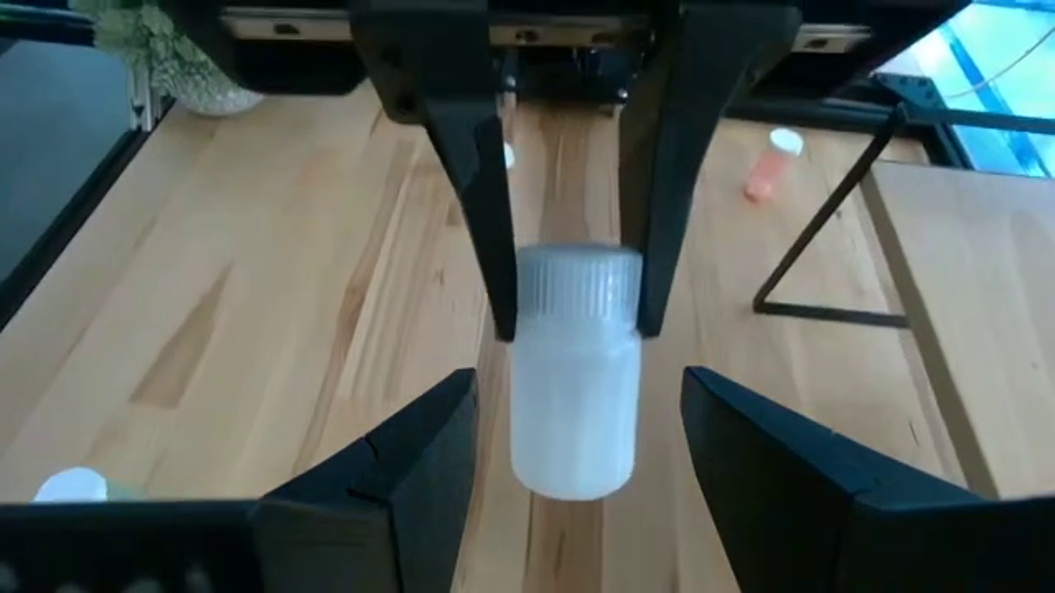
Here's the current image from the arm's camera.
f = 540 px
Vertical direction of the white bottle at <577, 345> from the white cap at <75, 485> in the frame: up
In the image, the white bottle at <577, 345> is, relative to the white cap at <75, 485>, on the right.
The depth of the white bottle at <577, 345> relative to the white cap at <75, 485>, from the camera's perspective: closer.
